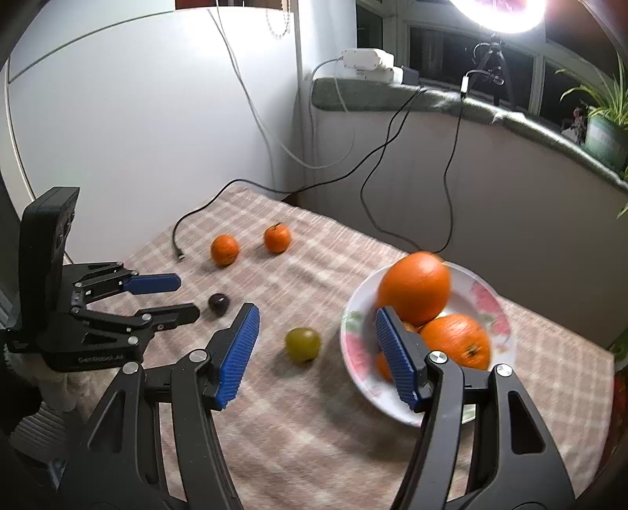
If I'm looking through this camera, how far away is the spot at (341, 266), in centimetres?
Depth: 30.1 centimetres.
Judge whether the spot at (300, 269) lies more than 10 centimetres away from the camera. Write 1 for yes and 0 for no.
1
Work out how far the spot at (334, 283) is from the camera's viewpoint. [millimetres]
Estimated at 281 millimetres.
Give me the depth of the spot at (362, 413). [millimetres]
I'd estimate 169 millimetres.
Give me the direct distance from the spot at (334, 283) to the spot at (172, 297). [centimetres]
20.6 centimetres or so.
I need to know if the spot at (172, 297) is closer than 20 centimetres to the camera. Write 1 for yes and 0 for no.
0
